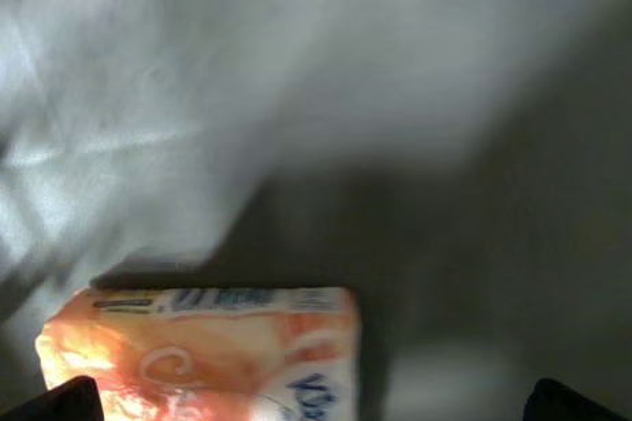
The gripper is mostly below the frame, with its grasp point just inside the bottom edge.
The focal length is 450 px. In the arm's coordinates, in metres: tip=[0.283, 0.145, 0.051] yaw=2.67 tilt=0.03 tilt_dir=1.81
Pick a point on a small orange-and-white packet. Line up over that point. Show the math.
Small orange-and-white packet: at (219, 364)
Going straight down, the gripper lands at: (305, 387)
Gap right in the image ≈ -0.020 m
Gap up in the image ≈ 0.003 m
Image right, in the arm's axes = (cos(yaw), sin(yaw)) = (cos(2.67), sin(2.67)) = (-0.891, 0.454)
Image up, in the arm's axes = (-sin(yaw), cos(yaw)) = (-0.454, -0.891)
Move = gap right * image right + gap up * image up = -0.020 * (-0.891, 0.454) + 0.003 * (-0.454, -0.891) = (0.016, -0.012) m
Target = tip + move = (0.283, 0.145) + (0.016, -0.012) = (0.299, 0.133) m
Length of the move = sqrt(0.016^2 + (-0.012)^2) = 0.02000 m
Lined up already (within 0.02 m)? 0.02000 >= 0.02, so no
